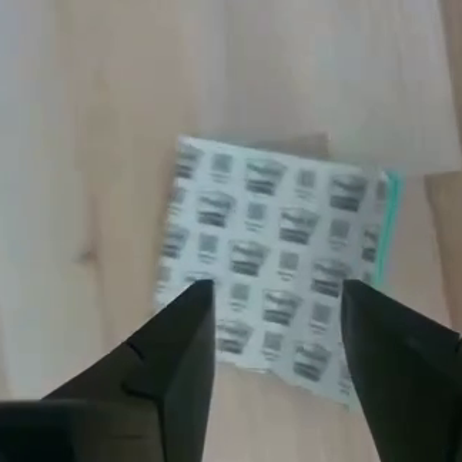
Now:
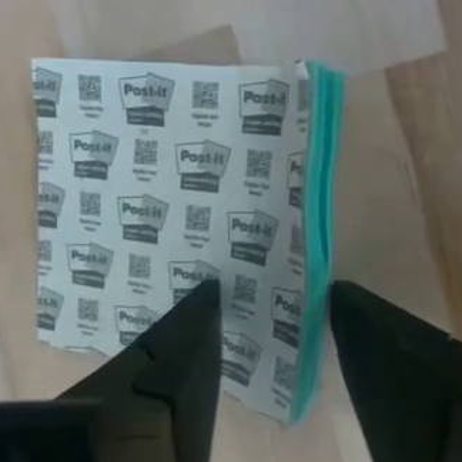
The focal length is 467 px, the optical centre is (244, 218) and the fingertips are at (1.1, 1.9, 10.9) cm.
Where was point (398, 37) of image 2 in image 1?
[434, 157]
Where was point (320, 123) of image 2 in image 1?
[385, 207]
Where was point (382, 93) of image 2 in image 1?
[421, 190]
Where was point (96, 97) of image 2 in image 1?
[225, 169]
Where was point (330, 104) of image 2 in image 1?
[395, 197]
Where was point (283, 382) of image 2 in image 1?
[347, 377]
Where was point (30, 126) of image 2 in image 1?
[163, 183]
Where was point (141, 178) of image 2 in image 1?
[250, 229]
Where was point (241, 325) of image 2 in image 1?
[316, 338]
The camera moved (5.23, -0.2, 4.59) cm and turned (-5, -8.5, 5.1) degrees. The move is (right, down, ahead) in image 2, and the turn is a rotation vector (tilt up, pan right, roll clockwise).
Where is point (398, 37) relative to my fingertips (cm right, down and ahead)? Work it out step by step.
In image 1: (434, 157)
Lens distortion: small
Corrected for the turn = (434, 157) rotated by (5, 8.5, -5.1) degrees = (516, 87)
Parallax in x = 516 - 398 = 118 px
Pixels from centre = 516 - 244 = 272 px
Depth = (focal length × move right - pixels from centre × move ahead) / parallax = (467 × 5.23 - 272 × 4.59) / 118 = (2442.41 - 1248.48) / 118 = 1193.93 / 118 = 10.1 cm
Right of the camera = (x - centre x) × depth / focal length = (398 - 244) × 10.1 / 467 = 3.3 cm
Down from the camera = (y - centre y) × depth / focal length = (37 - 218) × 10.1 / 467 = -3.9 cm
From the fingertips = (right, down, depth) - fingertips = (3.3, -3.9, 10.1) - (1.1, 1.9, 10.9) = (2.2, -5.8, -0.8) cm
If I closed now, would that point be between the fingertips? no
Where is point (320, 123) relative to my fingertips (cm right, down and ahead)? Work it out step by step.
In image 1: (385, 207)
Lens distortion: small
Corrected for the turn = (385, 207) rotated by (5, 8.5, -5.1) degrees = (463, 148)
Parallax in x = 463 - 320 = 143 px
Pixels from centre = 463 - 244 = 219 px
Depth = (focal length × move right - pixels from centre × move ahead) / parallax = (467 × 5.23 - 219 × 4.59) / 143 = (2442.41 - 1005.21) / 143 = 1437.2 / 143 = 10.1 cm
Right of the camera = (x - centre x) × depth / focal length = (320 - 244) × 10.1 / 467 = 1.6 cm
Down from the camera = (y - centre y) × depth / focal length = (123 - 218) × 10.1 / 467 = -2.1 cm
From the fingertips = (right, down, depth) - fingertips = (1.6, -2.1, 10.1) - (1.1, 1.9, 10.9) = (0.5, -4.0, -0.8) cm
If I closed now, would that point be between the fingertips? no
